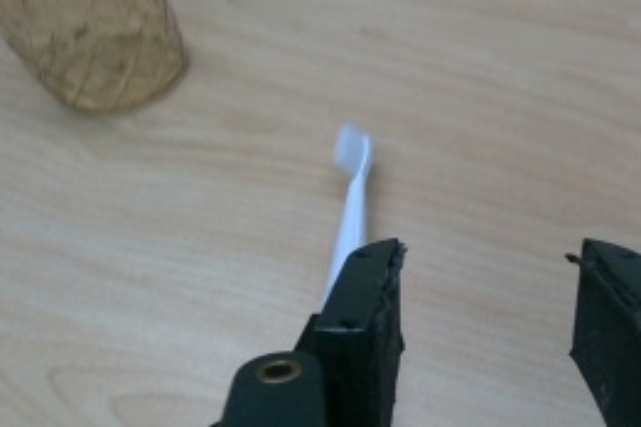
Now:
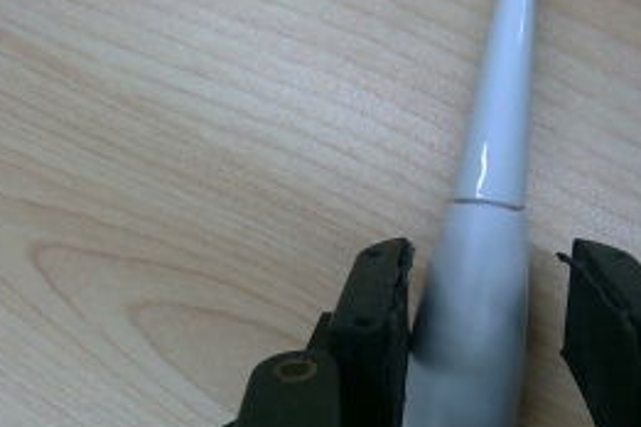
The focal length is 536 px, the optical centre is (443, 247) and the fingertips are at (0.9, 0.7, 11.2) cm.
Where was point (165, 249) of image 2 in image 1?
[146, 361]
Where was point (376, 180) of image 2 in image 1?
[290, 306]
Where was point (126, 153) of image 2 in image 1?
[128, 308]
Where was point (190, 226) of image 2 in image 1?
[166, 346]
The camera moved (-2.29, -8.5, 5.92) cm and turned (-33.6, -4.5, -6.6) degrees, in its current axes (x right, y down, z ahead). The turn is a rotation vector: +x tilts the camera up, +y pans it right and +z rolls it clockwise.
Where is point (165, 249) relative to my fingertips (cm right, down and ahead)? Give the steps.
In image 1: (146, 361)
Lens distortion: small
With the camera's turn undone = (146, 361) rotated by (33.6, 4.5, 6.6) degrees = (189, 2)
Disparity in y = 2 − 249 = -247 px
Pixels from centre = 2 − 247 = -245 px
Depth = (focal length × move down − pixels from centre × move ahead) / disparity = (536 × (-8.5) − (-245) × 5.92) / (-247) = (-4556 − (-1450.4)) / (-247) = -3105.6 / (-247) = 12.6 cm
Right of the camera = (x − centre x) × depth / focal length = (165 − 443) × 12.6 / 536 = -6.5 cm
Down from the camera = (y − centre y) × depth / focal length = (249 − 247) × 12.6 / 536 = 0.0 cm
From the fingertips = (right, down, depth) − fingertips = (-6.5, 0.0, 12.6) − (0.9, 0.7, 11.2) = (-7.4, -0.7, 1.4) cm
Between the fingers? no
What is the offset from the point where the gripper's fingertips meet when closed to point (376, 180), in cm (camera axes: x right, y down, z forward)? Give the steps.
In image 1: (290, 306)
Lens distortion: small
With the camera's turn undone = (290, 306) rotated by (33.6, 4.5, 6.6) degrees = (333, -46)
Disparity in y = -46 − 180 = -226 px
Pixels from centre = -46 − 247 = -293 px
Depth = (focal length × move down − pixels from centre × move ahead) / disparity = (536 × (-8.5) − (-293) × 5.92) / (-226) = (-4556 − (-1734.56)) / (-226) = -2821.44 / (-226) = 12.5 cm
Right of the camera = (x − centre x) × depth / focal length = (376 − 443) × 12.5 / 536 = -1.6 cm
Down from the camera = (y − centre y) × depth / focal length = (180 − 247) × 12.5 / 536 = -1.6 cm
From the fingertips = (right, down, depth) − fingertips = (-1.6, -1.6, 12.5) − (0.9, 0.7, 11.2) = (-2.5, -2.3, 1.3) cm
Between the fingers? no
